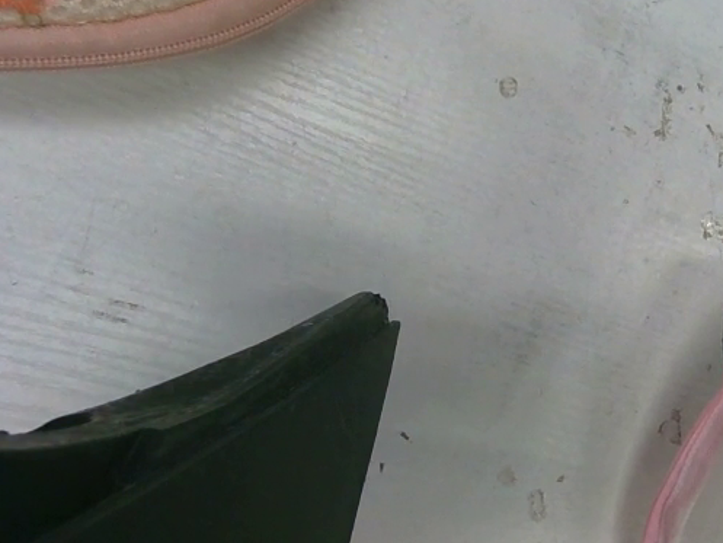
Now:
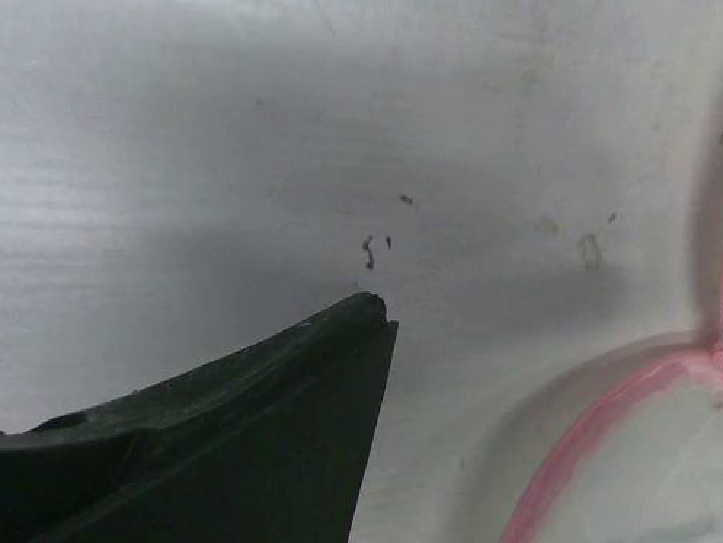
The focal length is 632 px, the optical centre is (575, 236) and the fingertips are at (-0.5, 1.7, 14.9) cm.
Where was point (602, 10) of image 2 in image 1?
[584, 320]
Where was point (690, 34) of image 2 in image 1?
[646, 346]
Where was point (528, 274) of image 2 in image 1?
[483, 514]
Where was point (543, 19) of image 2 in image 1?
[539, 320]
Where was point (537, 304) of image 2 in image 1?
[484, 542]
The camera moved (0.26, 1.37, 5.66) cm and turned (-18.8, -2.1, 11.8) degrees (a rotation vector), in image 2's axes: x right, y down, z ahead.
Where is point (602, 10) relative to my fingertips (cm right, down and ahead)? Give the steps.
Match in image 1: (584, 320)
Lens distortion: small
Without the rotation = (584, 320) rotated by (18.8, 2.1, -11.8) degrees = (603, 106)
Shift in y = 106 - 10 = 96 px
Pixels from centre = 106 - 236 = -130 px
Depth = (focal length * move down - pixels from centre * move ahead) / shift = (632 * 1.37 - (-130) * 5.66) / 96 = (865.84 - (-735.8)) / 96 = 1601.64 / 96 = 16.7 cm
Right of the camera = (x - centre x) * depth / focal length = (602 - 575) * 16.7 / 632 = 0.7 cm
Down from the camera = (y - centre y) * depth / focal length = (10 - 236) * 16.7 / 632 = -6.0 cm
From the fingertips = (right, down, depth) - fingertips = (0.7, -6.0, 16.7) - (-0.5, 1.7, 14.9) = (1.2, -7.7, 1.8) cm
Between the fingers? no
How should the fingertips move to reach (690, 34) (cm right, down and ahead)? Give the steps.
Match in image 1: (646, 346)
Lens distortion: small
Without the rotation = (646, 346) rotated by (18.8, 2.1, -11.8) degrees = (669, 119)
Shift in y = 119 - 34 = 85 px
Pixels from centre = 119 - 236 = -117 px
Depth = (focal length * move down - pixels from centre * move ahead) / shift = (632 * 1.37 - (-117) * 5.66) / 85 = (865.84 - (-662.22)) / 85 = 1528.06 / 85 = 18.0 cm
Right of the camera = (x - centre x) * depth / focal length = (690 - 575) * 18.0 / 632 = 3.3 cm
Down from the camera = (y - centre y) * depth / focal length = (34 - 236) * 18.0 / 632 = -5.8 cm
From the fingertips = (right, down, depth) - fingertips = (3.3, -5.8, 18.0) - (-0.5, 1.7, 14.9) = (3.8, -7.5, 3.1) cm
Between the fingers? no
